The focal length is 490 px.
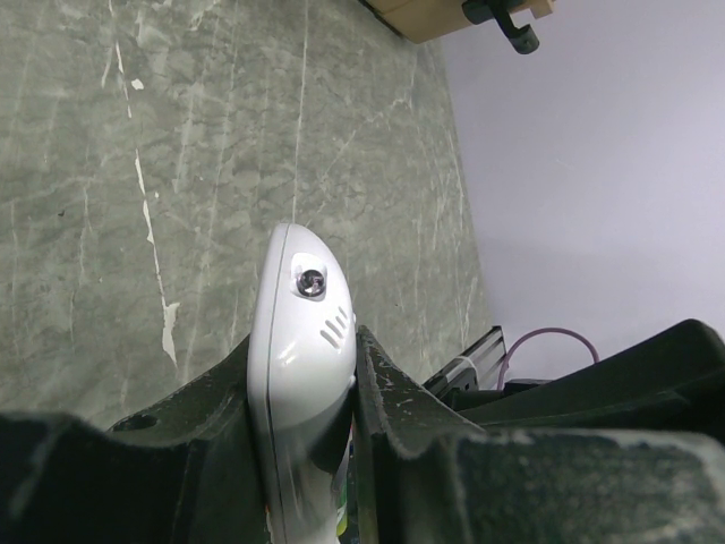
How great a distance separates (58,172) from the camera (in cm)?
21.4

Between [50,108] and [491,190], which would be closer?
[50,108]

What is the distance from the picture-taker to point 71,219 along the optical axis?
0.217 metres

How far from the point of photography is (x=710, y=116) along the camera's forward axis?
0.641 m

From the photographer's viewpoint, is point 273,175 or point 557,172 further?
point 557,172

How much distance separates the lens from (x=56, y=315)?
20.4cm

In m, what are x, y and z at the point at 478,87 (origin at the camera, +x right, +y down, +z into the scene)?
(0.181, -0.288, 0.776)

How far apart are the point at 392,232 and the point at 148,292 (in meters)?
0.305

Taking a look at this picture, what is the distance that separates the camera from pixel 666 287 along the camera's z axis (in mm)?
685

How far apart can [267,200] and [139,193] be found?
0.347 feet

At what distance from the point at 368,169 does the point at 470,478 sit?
18.32 inches

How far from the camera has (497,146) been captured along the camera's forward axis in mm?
772

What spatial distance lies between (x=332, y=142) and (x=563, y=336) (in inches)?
20.25

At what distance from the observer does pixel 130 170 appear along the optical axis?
0.812 feet

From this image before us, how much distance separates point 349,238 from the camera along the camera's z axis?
1.418 feet

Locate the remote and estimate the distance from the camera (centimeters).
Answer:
(305, 294), 9.5 centimeters

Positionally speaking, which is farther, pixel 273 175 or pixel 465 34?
pixel 465 34

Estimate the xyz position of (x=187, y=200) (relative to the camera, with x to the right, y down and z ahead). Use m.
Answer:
(-0.102, -0.042, 0.278)
